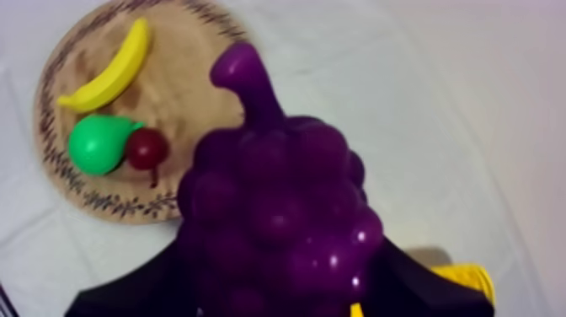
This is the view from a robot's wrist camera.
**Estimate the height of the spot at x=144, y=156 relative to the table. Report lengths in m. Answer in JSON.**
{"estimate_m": 0.039}

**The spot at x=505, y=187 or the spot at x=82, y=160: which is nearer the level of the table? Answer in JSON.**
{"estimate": "spot at x=505, y=187"}

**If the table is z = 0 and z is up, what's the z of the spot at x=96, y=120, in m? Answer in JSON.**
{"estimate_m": 0.049}

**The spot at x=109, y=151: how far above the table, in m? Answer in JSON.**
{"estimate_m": 0.045}

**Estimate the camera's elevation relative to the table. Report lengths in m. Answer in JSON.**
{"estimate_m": 0.374}

